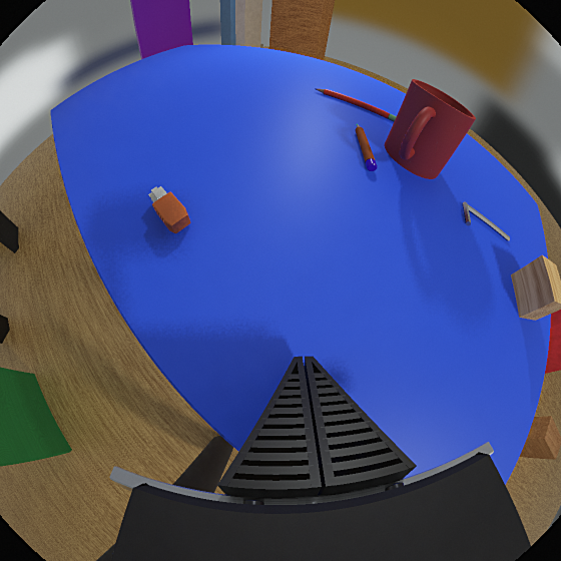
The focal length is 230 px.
### How far off is the pen at pixel (366, 149) from the hand's fingertips?
Around 0.198 metres.

### How far left or right should I steer the arm to line up with the hex key?
0.210 metres to the right.

### How far would my fingertips travel in a straight line to get to the pen at pixel (358, 103)?
Around 0.340 metres.

### From the tips of the fingers, how far is it to the plug?
Around 0.126 metres.

